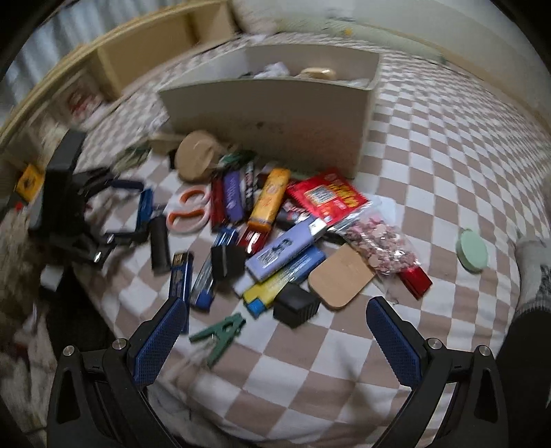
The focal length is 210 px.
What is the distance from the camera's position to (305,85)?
160 mm

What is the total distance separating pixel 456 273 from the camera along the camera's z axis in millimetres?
164

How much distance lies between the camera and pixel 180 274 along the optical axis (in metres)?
0.18

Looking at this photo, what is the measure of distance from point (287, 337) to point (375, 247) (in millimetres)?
107

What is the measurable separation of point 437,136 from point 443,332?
33.1 centimetres

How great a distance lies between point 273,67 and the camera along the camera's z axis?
0.31m

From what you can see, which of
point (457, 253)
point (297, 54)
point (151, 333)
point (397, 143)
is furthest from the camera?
point (297, 54)

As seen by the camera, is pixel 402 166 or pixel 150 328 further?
pixel 402 166

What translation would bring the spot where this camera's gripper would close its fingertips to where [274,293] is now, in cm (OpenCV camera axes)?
(-0.4, 0.9, 3.9)

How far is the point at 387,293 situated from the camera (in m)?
0.17

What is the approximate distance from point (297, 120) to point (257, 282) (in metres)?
0.17

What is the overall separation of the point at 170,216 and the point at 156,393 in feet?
0.65

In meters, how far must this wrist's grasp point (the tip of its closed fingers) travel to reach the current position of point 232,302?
0.07

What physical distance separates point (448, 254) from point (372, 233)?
0.10 meters

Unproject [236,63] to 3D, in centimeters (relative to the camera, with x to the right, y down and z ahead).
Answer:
(-9.1, -37.6, 34.2)

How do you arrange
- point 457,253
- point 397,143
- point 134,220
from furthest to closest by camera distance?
1. point 397,143
2. point 134,220
3. point 457,253

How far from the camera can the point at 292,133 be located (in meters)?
0.22

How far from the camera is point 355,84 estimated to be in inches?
11.79

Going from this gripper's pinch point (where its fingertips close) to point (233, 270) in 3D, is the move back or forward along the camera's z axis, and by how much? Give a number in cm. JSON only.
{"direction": "forward", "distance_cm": 4.0}

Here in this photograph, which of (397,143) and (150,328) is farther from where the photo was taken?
(397,143)

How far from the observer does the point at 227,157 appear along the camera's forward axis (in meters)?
0.26

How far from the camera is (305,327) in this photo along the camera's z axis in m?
0.16

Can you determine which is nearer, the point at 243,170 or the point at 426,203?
the point at 426,203

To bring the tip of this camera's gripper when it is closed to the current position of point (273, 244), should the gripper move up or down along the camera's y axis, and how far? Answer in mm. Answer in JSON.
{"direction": "up", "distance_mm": 30}

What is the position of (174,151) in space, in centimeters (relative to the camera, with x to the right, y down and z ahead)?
(-15.2, -12.6, 26.9)

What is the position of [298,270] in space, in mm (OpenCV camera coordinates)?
(17, 28, 178)

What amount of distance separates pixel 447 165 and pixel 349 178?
18.0 cm
